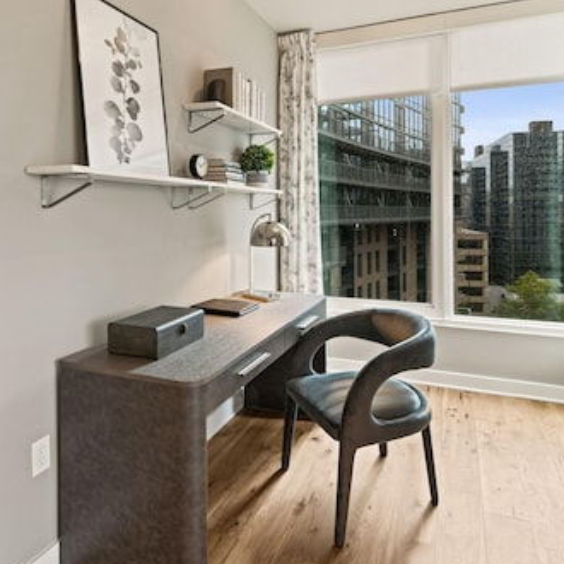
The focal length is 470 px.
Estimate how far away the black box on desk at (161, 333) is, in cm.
170.0
